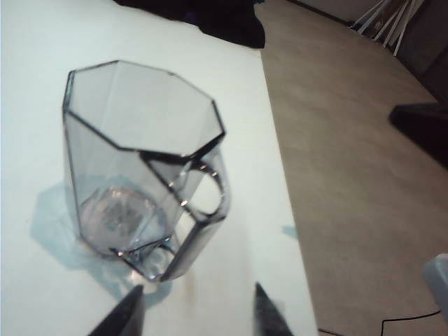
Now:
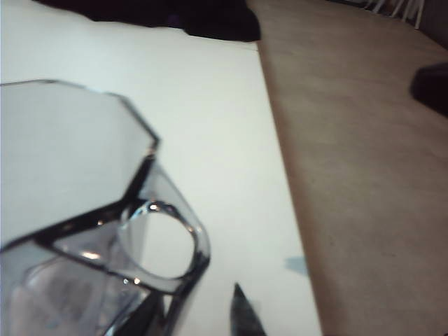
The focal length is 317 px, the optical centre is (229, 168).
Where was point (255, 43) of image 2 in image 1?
[259, 50]
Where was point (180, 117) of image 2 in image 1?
hidden
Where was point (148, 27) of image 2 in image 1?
[167, 19]
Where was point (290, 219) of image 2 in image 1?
[283, 199]
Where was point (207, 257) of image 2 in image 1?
[224, 215]
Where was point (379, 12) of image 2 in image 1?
[363, 34]
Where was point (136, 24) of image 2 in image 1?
[156, 14]
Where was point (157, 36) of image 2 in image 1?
[175, 29]
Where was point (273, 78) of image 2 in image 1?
hidden
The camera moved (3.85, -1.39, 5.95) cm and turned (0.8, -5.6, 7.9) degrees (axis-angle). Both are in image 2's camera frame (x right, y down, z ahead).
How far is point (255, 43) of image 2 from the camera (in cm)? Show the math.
Same point in image 1: (259, 50)
Lens distortion: small
Corrected for the turn = (259, 50) rotated by (-0.8, 5.6, -7.9) degrees = (274, 49)
Shift in x = 274 - 255 = 19 px
Pixels from centre = 274 - 229 = 45 px
Depth = (focal length * move right - pixels from centre * move ahead) / shift = (317 * 3.85 - 45 * 5.95) / 19 = (1220.45 - 267.75) / 19 = 952.7 / 19 = 50.1 cm
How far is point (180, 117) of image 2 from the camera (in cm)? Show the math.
Same point in image 1: hidden, so can't triangulate
Depth ~ 31.4 cm
